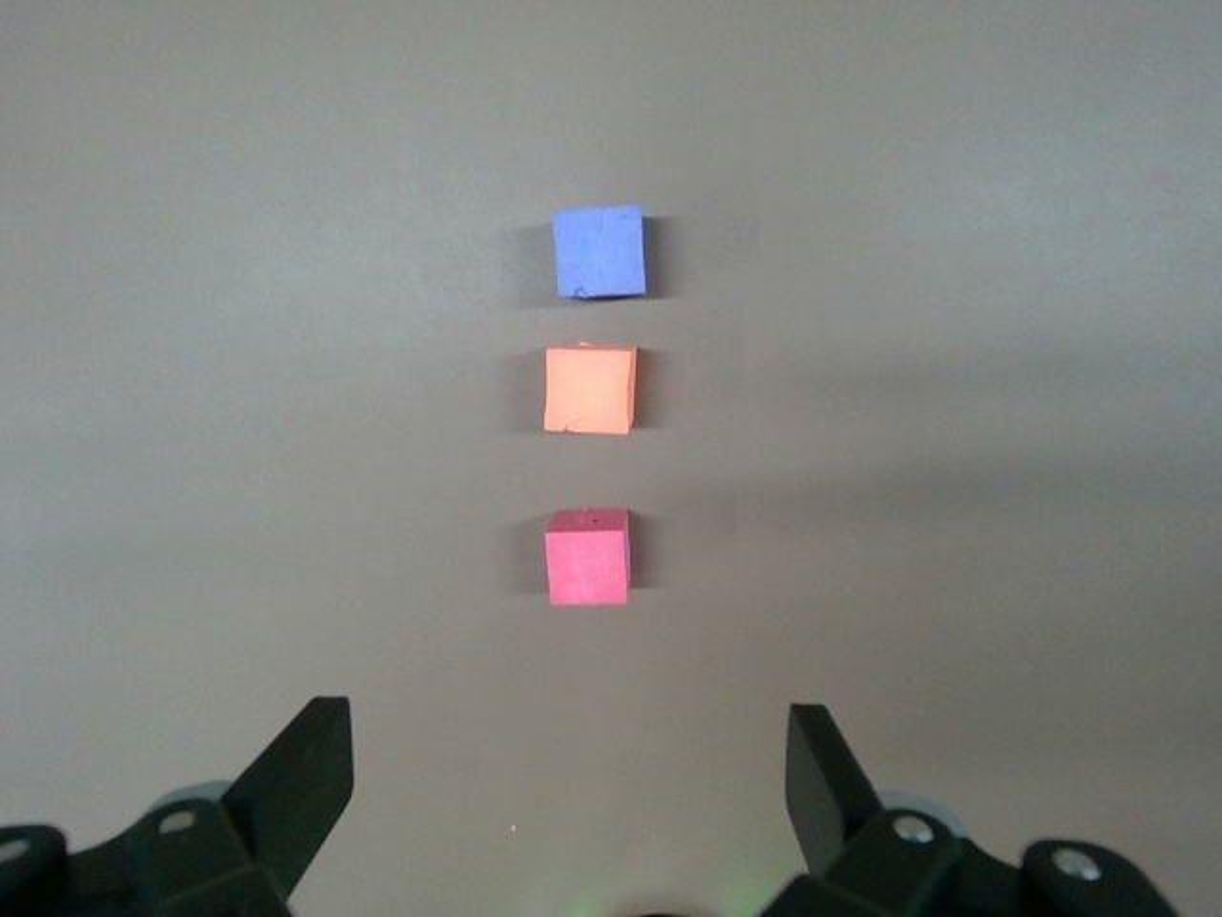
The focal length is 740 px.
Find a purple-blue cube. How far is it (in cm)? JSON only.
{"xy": [600, 239], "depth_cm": 51.2}
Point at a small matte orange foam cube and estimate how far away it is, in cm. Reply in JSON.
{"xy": [592, 381], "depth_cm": 53.6}
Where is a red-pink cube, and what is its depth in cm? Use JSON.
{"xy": [587, 539], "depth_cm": 55.8}
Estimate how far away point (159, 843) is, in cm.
10.0
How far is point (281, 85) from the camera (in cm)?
55.6
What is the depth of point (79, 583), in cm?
65.4
